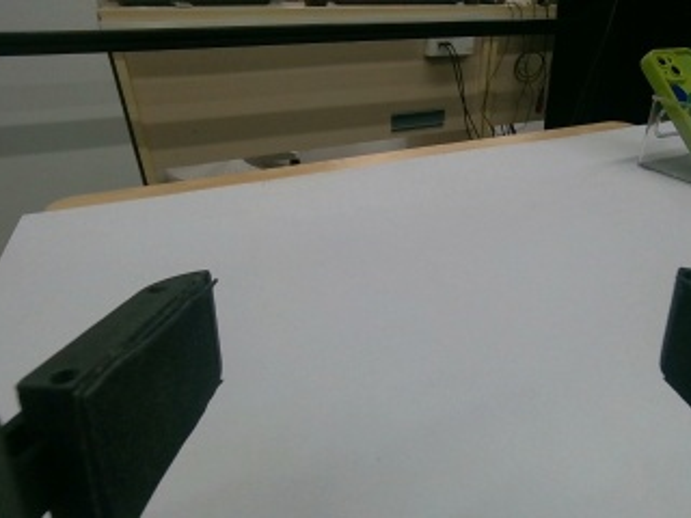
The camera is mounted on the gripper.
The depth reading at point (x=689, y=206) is 38 cm.
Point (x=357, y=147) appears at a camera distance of 164 cm.
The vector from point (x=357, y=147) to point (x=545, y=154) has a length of 116 cm.
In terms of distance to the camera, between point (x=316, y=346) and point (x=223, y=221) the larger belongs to point (x=223, y=221).
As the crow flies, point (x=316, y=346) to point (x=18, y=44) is 102 cm.
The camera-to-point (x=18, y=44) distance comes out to 95 cm.
